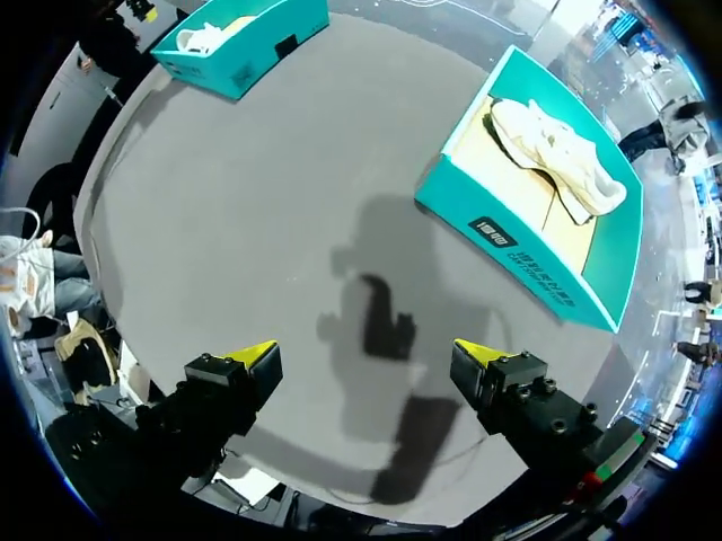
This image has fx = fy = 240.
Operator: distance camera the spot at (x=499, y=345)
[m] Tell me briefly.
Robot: Depth: 0.327 meters.
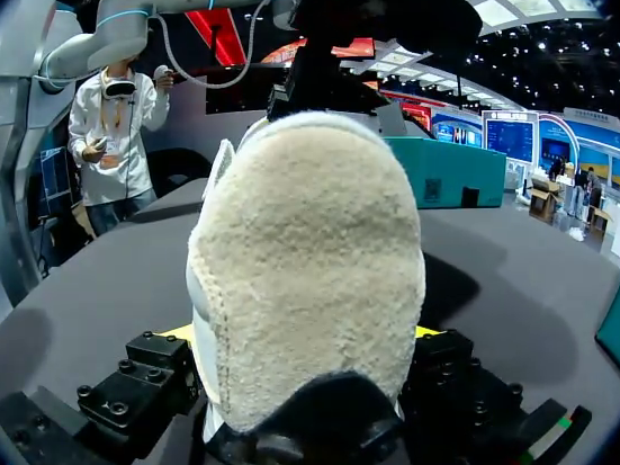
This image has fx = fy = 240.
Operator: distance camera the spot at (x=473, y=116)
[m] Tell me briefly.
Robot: Depth: 5.180 meters.
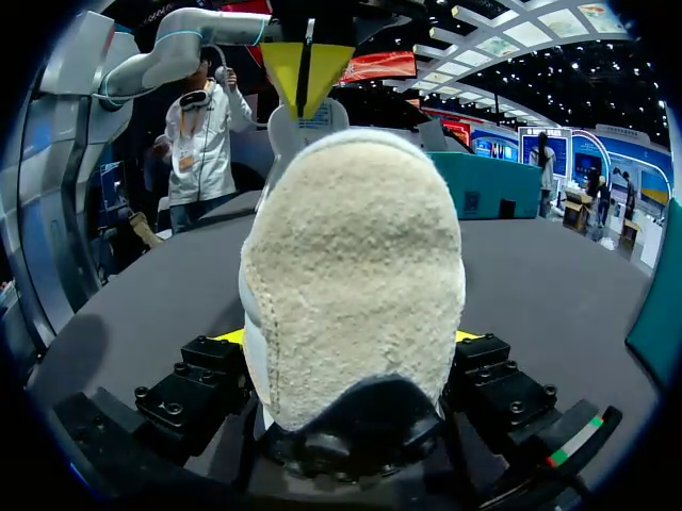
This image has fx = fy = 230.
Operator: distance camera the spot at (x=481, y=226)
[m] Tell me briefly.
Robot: Depth: 0.388 meters.
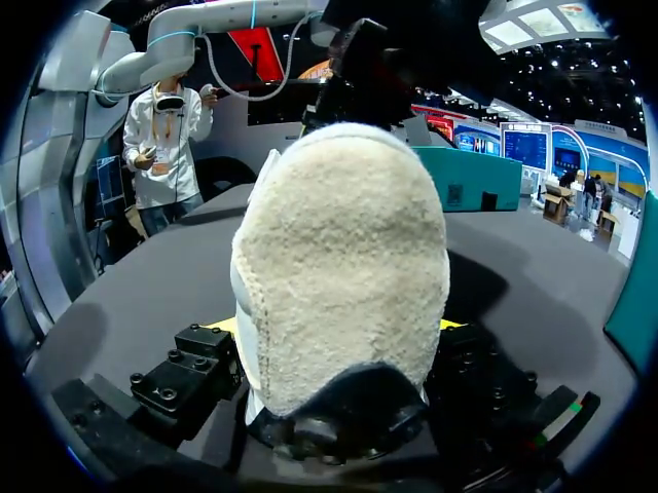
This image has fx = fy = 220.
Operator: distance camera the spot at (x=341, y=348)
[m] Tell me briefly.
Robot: Depth: 0.052 meters.
